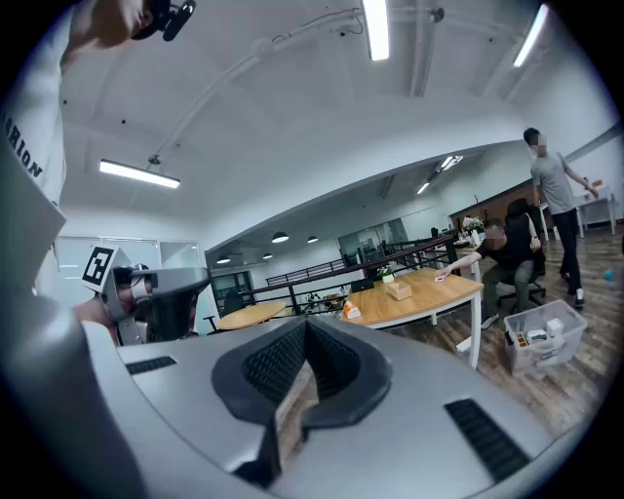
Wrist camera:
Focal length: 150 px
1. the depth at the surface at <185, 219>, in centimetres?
About 283.7 centimetres.
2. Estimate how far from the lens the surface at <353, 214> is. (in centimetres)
About 694.9 centimetres.
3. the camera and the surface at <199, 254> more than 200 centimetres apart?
Yep.
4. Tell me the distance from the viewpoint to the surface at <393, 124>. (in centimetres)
About 179.9 centimetres.
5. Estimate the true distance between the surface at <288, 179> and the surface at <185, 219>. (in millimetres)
About 2613 millimetres.
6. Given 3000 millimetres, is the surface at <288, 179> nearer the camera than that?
Yep.
